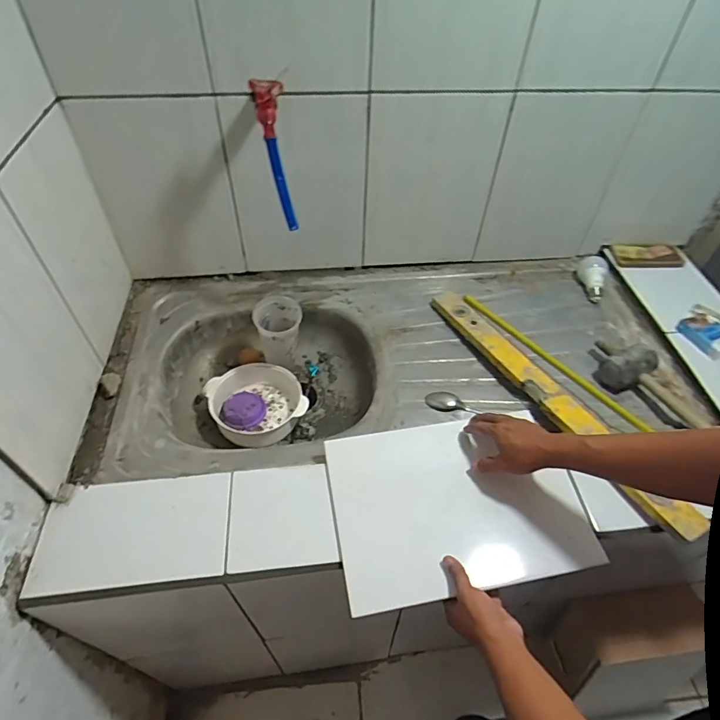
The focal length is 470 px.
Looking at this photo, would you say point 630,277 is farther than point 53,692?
Yes

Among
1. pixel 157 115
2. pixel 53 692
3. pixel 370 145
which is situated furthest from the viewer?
pixel 370 145

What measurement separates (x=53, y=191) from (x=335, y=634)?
112.6 centimetres

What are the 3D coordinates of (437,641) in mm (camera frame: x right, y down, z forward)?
(195, 711, 1177)

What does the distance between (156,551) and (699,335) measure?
995 millimetres

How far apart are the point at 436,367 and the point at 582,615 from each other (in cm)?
56.7

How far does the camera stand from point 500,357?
2.792 feet

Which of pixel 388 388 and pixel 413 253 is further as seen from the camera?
pixel 413 253

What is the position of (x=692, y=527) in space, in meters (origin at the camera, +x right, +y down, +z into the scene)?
(0.446, 0.224, 0.625)

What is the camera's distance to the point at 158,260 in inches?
37.93

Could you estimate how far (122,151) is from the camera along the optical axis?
0.798m

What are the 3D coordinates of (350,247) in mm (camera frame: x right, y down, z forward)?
(-21, -249, 1029)

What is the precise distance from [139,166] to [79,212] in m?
0.131

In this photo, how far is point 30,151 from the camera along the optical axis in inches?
25.68

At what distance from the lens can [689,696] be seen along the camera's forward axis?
1100mm

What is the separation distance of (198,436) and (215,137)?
0.540 meters

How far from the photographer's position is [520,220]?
3.467 feet

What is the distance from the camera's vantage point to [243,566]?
2.001 feet

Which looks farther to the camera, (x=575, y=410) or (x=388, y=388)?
(x=388, y=388)

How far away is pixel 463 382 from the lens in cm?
86.1

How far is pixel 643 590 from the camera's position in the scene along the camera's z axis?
3.033 feet

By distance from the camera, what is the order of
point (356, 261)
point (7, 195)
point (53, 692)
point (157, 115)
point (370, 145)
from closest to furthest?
point (7, 195), point (53, 692), point (157, 115), point (370, 145), point (356, 261)

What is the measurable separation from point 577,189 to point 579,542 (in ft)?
2.485
